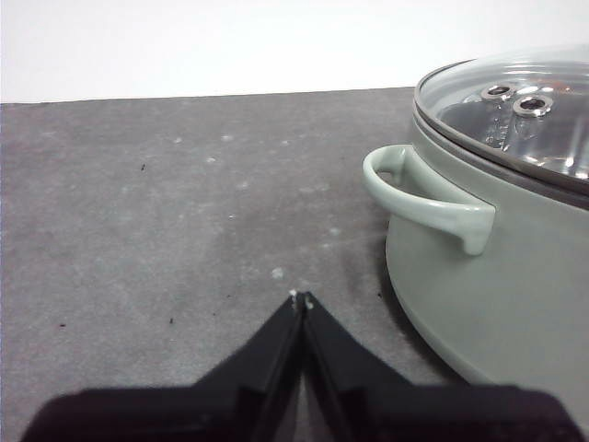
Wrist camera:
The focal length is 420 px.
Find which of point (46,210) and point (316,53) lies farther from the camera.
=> point (316,53)
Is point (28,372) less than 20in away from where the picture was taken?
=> Yes
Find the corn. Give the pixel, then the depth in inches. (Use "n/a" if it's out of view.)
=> n/a
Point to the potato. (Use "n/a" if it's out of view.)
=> n/a
